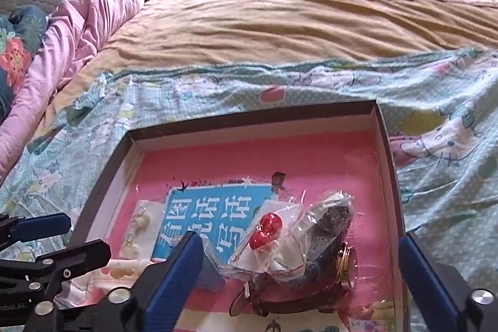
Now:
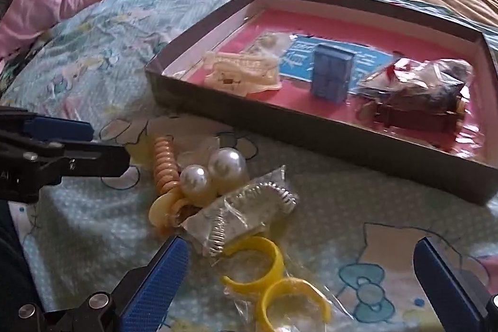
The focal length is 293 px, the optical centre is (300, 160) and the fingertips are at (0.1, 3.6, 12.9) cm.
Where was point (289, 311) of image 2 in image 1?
out of view
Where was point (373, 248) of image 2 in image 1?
out of view
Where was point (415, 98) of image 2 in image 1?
[282, 286]
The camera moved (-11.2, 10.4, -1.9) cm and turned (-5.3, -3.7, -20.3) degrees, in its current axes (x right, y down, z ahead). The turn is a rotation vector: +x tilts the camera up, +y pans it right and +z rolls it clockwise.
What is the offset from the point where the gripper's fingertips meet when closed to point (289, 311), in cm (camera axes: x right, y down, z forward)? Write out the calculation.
In image 1: out of view, so can't triangulate
Depth ≈ 13.3 cm
Right of the camera ≈ -0.6 cm
Down from the camera ≈ 7.6 cm
From the fingertips = (right, down, depth) - fingertips = (-0.6, 7.6, 13.3) - (0.1, 3.6, 12.9) = (-0.7, 4.0, 0.4) cm
Between the fingers? no
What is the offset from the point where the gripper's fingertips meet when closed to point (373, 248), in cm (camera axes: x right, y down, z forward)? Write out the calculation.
In image 1: out of view, so can't triangulate
Depth ≈ 16.7 cm
Right of the camera ≈ 4.4 cm
Down from the camera ≈ 5.3 cm
From the fingertips = (right, down, depth) - fingertips = (4.4, 5.3, 16.7) - (0.1, 3.6, 12.9) = (4.3, 1.7, 3.8) cm
Between the fingers? no
